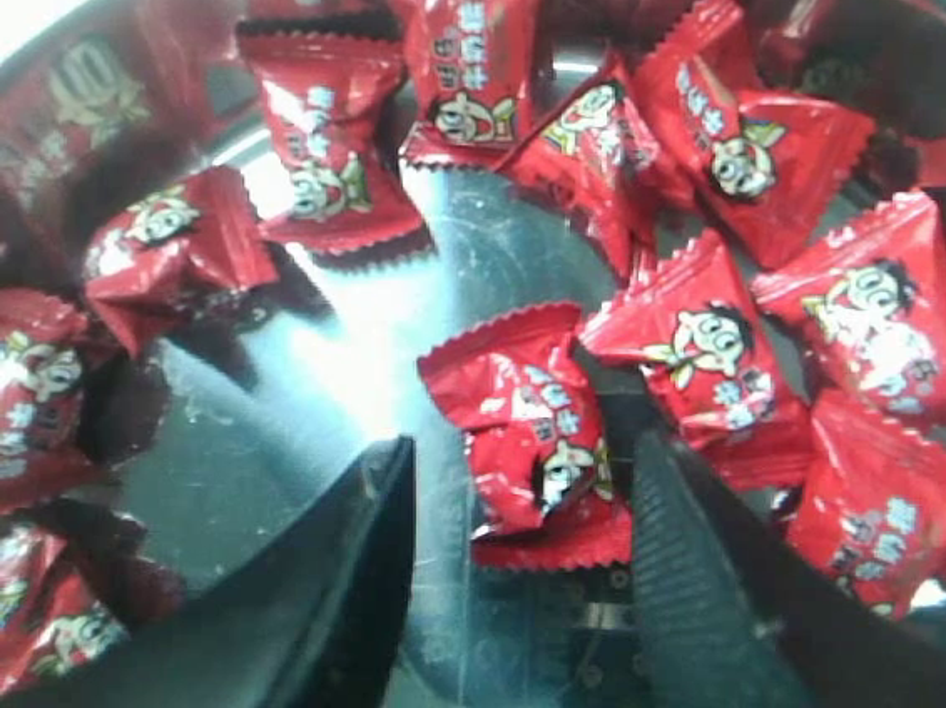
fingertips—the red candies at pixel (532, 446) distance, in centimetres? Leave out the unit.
1.0
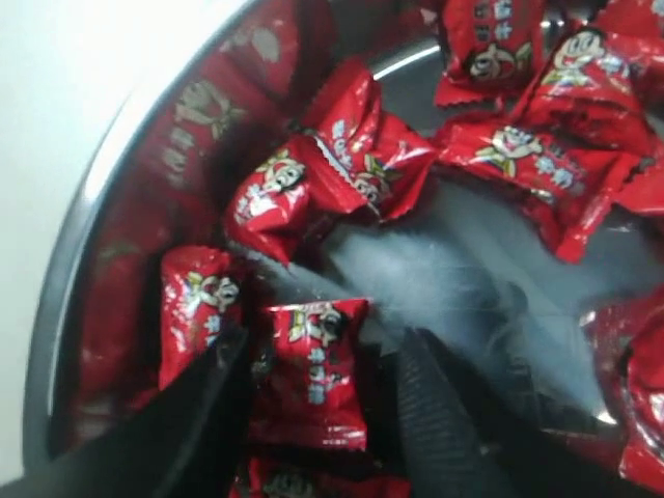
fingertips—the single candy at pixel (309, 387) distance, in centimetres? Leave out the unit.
0.7
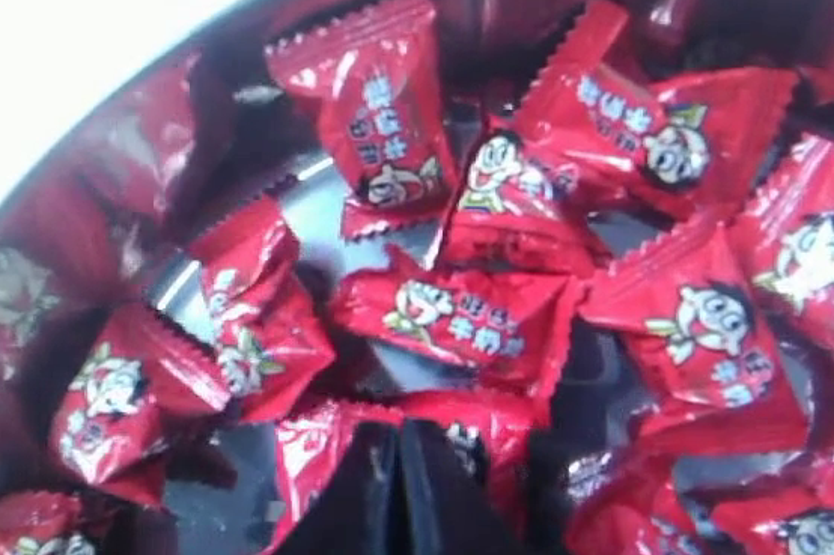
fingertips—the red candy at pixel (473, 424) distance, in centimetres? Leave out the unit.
1.4
